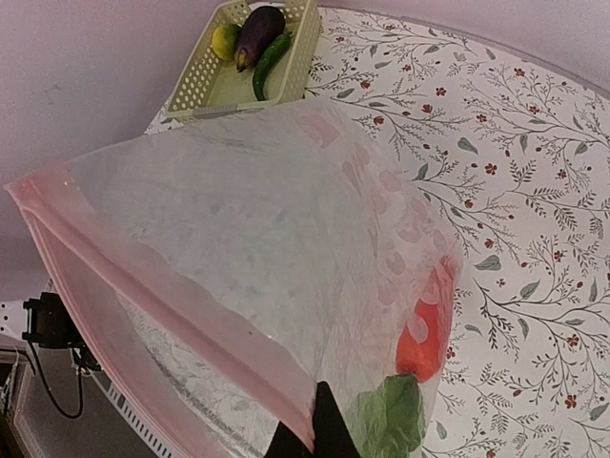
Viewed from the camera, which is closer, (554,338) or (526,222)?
(554,338)

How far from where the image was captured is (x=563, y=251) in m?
0.31

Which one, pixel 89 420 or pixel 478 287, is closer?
pixel 478 287

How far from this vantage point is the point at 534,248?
0.33 meters

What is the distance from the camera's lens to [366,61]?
48.2 cm

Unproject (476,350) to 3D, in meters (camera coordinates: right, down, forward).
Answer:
(0.194, 0.141, 0.319)

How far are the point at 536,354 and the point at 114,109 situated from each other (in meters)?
0.82

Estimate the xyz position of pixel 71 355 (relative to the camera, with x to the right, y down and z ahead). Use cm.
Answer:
(-46.4, 25.3, 49.3)

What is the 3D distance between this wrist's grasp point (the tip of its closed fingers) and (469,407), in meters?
0.32

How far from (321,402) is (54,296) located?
0.51 meters

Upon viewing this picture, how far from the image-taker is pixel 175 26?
585 mm

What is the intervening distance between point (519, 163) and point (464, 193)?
0.09 metres

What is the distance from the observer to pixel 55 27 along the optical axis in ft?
1.23

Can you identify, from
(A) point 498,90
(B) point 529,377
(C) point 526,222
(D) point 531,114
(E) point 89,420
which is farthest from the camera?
(E) point 89,420

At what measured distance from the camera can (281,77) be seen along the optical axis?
0.52 metres

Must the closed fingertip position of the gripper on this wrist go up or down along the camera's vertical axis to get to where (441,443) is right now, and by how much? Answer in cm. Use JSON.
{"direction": "down", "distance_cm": 19.7}

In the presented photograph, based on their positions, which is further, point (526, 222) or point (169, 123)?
point (169, 123)

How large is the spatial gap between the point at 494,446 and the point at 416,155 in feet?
1.25

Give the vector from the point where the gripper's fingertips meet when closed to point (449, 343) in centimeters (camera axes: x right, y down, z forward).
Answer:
(16.2, 8.0, 23.8)

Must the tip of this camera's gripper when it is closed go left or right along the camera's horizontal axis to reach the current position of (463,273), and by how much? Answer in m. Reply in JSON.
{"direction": "right", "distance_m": 0.184}

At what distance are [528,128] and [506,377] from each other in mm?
330

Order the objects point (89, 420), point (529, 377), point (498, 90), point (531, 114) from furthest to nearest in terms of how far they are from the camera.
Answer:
point (89, 420) > point (498, 90) > point (531, 114) > point (529, 377)

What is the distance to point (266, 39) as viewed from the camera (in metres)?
0.51

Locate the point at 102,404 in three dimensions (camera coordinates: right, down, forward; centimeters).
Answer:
(-36.4, 31.6, 44.2)

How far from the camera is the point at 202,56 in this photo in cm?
52.5

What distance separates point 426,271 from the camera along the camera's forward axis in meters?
0.32

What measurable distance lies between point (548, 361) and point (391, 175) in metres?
0.31
